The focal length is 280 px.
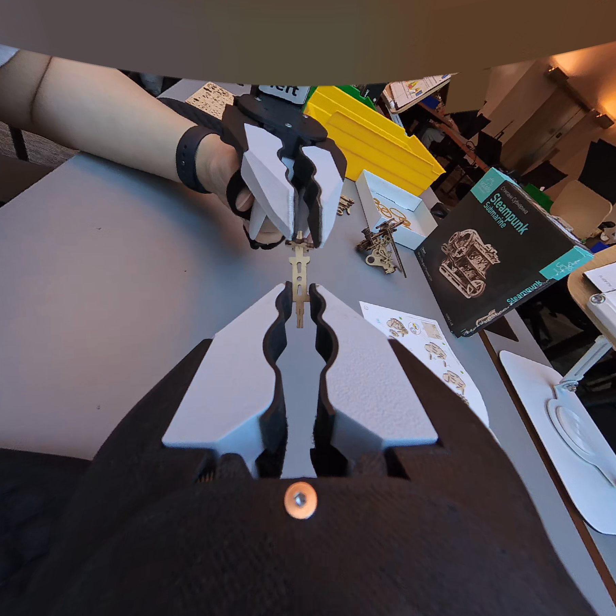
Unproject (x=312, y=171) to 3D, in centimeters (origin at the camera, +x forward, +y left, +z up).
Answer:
(18.3, -0.3, 9.1)

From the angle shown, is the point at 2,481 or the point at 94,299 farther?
the point at 94,299

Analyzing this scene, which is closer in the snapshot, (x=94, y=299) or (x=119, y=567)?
(x=119, y=567)

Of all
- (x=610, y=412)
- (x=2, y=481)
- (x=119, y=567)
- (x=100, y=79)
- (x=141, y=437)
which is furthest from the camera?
(x=610, y=412)

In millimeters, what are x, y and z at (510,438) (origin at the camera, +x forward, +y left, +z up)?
(325, -237, -153)

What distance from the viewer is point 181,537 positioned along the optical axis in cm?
4.5

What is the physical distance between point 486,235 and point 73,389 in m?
0.482

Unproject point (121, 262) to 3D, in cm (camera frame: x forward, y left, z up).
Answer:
(23.5, 16.1, 3.9)

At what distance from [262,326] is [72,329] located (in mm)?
170

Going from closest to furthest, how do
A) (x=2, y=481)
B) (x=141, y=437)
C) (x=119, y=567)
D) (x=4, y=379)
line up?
(x=119, y=567) < (x=141, y=437) < (x=2, y=481) < (x=4, y=379)

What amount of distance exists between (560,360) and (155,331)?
2.336 m

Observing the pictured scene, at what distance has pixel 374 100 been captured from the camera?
3.691ft

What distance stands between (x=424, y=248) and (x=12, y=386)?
540 mm

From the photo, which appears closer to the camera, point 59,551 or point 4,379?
point 59,551

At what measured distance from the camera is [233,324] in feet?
0.338

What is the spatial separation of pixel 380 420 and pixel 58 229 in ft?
0.956

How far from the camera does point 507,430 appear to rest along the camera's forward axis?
331mm

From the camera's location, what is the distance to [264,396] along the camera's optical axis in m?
0.074

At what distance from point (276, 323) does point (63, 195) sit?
0.921 ft

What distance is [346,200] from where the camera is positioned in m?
0.498

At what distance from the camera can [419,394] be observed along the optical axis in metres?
0.075

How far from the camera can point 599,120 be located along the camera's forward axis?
4.935 m

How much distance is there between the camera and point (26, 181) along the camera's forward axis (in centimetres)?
35.9
